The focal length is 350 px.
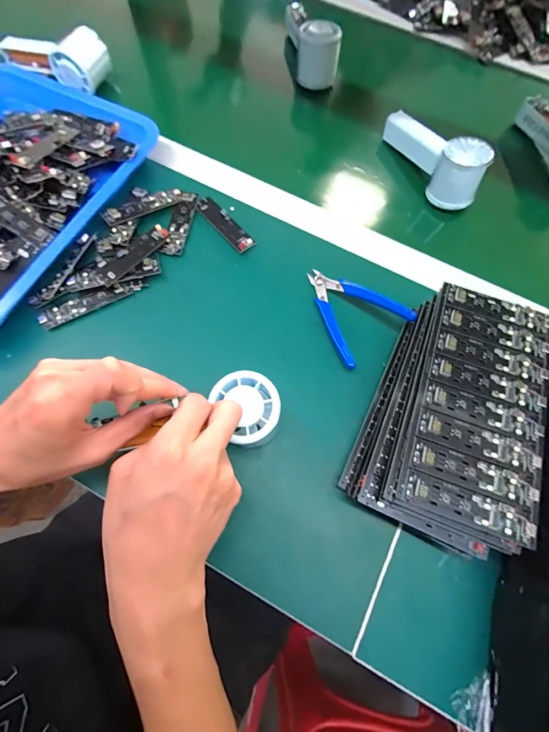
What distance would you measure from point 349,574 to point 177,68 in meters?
1.471

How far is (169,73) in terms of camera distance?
1.154 metres

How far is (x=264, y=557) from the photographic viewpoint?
0.295 metres

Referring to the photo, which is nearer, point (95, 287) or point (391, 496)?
point (391, 496)

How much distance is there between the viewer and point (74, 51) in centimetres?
47.5

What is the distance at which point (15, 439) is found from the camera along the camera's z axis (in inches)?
8.36

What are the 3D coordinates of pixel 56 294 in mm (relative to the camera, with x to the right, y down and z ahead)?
(-223, -73, 363)

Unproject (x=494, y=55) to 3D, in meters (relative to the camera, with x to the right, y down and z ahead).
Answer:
(0.346, -0.489, 0.558)

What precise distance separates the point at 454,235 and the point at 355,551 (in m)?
0.580

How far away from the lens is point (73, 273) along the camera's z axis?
1.217 ft

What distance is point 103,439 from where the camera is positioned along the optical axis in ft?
0.802

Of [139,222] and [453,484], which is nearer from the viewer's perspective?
[453,484]

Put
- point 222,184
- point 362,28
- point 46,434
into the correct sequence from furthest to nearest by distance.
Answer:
1. point 362,28
2. point 222,184
3. point 46,434

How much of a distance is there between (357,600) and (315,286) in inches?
11.51

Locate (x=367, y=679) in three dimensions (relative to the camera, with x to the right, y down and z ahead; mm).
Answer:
(224, 759, 856)

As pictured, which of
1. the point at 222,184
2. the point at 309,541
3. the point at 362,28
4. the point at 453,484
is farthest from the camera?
the point at 362,28

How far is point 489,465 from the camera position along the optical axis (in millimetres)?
267

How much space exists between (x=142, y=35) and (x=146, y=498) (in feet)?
4.258

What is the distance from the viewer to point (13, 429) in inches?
8.37

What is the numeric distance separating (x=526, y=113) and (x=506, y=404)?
44.8 cm

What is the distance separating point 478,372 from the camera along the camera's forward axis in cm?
29.4

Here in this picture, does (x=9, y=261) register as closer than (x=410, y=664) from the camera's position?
No

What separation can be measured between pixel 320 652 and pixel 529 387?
99.1 centimetres
